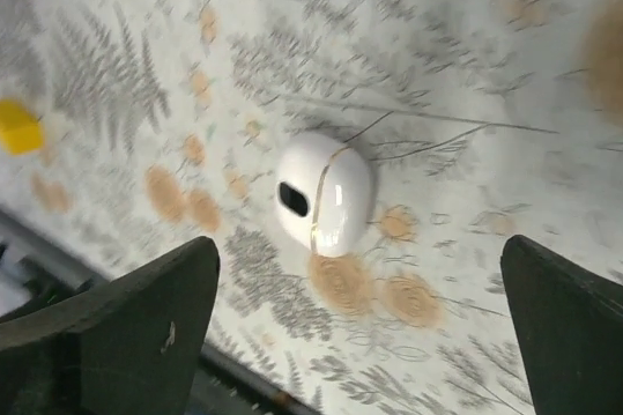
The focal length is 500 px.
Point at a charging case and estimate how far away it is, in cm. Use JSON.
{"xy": [324, 191], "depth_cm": 20.7}
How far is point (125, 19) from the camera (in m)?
0.285
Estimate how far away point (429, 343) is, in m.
0.233
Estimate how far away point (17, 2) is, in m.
0.359
